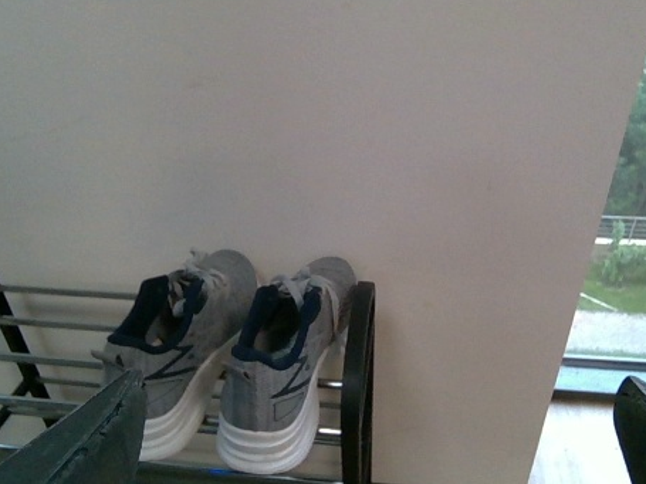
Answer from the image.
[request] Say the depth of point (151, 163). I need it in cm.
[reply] Roughly 61.7cm from the viewpoint.
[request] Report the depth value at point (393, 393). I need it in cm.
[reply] Looks like 75.1cm.
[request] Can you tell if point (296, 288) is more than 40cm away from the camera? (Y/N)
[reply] Y
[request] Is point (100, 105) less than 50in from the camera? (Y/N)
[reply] Y
